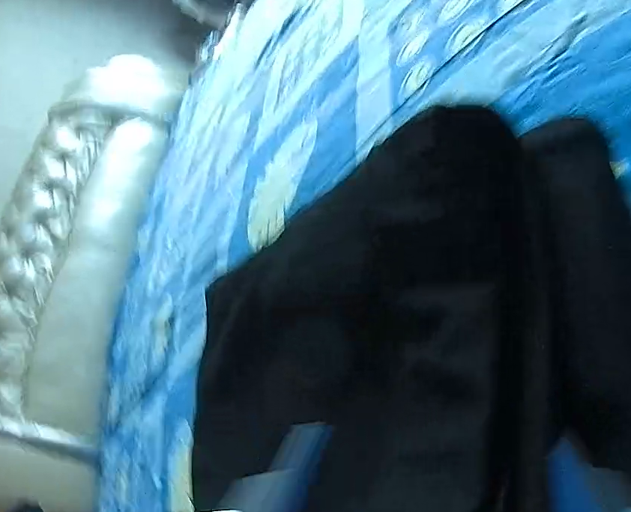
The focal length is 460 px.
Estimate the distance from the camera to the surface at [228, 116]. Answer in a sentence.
Looking through the camera, the surface at [228, 116] is about 0.873 m away.

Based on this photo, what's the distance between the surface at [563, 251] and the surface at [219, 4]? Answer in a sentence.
The surface at [563, 251] and the surface at [219, 4] sit about 2.899 m from each other.

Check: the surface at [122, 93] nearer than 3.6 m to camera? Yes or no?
Yes.

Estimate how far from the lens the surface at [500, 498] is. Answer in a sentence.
The distance between the lens and the surface at [500, 498] is 0.108 m.

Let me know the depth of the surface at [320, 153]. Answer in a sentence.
From where the picture was taken, the surface at [320, 153] is about 0.386 m away.

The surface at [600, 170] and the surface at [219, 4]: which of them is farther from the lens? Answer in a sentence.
In terms of distance to the camera, between the surface at [600, 170] and the surface at [219, 4] the larger belongs to the surface at [219, 4].

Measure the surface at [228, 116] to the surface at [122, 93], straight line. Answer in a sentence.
In the real scene, the surface at [228, 116] and the surface at [122, 93] are separated by 1.182 m, point to point.

